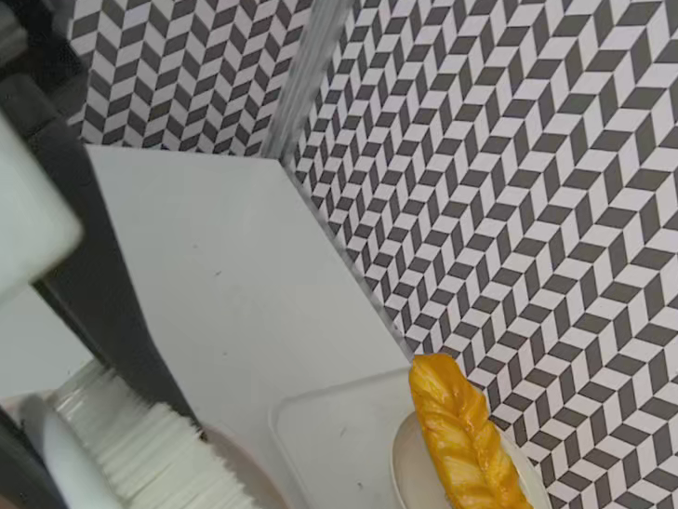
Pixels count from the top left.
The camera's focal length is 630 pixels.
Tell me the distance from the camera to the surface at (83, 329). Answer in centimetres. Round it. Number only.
15
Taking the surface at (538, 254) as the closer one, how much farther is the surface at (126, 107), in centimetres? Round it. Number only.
14
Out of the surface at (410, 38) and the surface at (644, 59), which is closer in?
surface at (644, 59)
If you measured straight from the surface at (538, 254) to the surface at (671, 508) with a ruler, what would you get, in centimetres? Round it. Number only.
25
